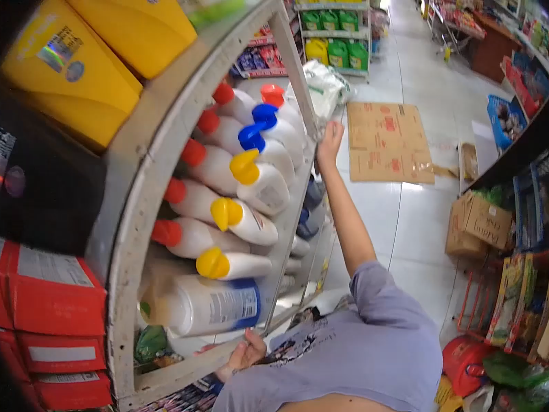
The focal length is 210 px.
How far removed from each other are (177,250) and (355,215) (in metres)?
0.31

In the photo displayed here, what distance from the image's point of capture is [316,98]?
1370mm

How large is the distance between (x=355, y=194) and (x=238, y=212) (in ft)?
3.84

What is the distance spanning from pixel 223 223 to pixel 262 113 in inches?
6.37

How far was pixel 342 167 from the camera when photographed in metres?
1.35

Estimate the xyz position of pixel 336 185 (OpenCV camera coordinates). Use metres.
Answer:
(0.121, -0.040, 0.400)

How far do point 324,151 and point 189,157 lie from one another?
25.7 cm

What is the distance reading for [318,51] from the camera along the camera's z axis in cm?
144.5

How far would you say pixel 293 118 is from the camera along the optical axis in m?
0.32

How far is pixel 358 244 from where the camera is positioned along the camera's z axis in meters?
0.35

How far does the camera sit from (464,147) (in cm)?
96.2

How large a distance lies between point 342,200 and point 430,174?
3.947 ft

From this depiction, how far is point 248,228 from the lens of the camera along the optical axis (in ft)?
0.90

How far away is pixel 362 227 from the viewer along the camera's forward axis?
363mm

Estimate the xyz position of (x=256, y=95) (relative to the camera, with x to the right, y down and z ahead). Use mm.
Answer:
(-221, -1268, 2179)

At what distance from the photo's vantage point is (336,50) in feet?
4.53

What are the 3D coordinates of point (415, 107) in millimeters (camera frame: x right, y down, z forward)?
(1116, -802, 1270)

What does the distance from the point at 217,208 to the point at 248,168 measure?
0.07 metres
